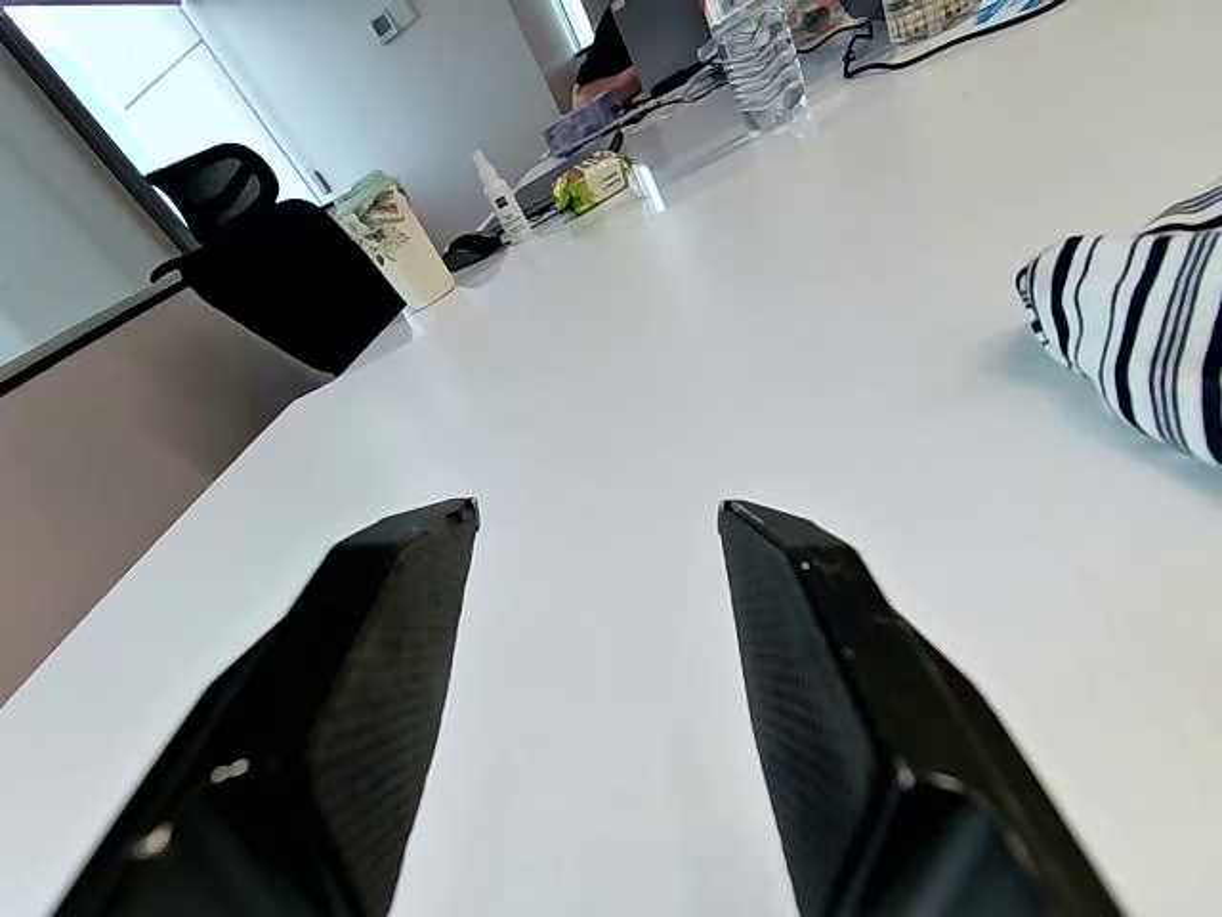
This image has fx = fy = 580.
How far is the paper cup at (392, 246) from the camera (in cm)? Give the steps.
Actual size ≈ 7.9 cm
Edges: (373, 263), (420, 223)
Size in the image = sqrt((420 - 373)^2 + (263 - 223)^2) = 62 px
Depth = focal length * actual size / size in the image = 580 * 7.9 / 62 = 73.9 cm
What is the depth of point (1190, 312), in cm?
13.0
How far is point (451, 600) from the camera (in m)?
0.09
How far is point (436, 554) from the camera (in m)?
0.08
